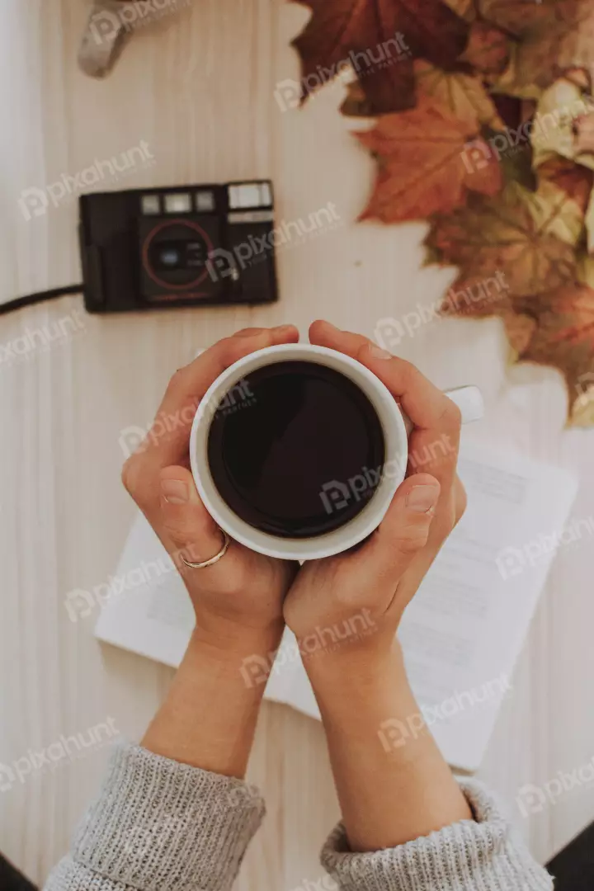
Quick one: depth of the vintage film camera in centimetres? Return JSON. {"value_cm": 66.1}
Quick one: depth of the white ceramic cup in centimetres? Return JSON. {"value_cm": 55.4}
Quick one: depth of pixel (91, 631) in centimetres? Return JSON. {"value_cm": 67.4}
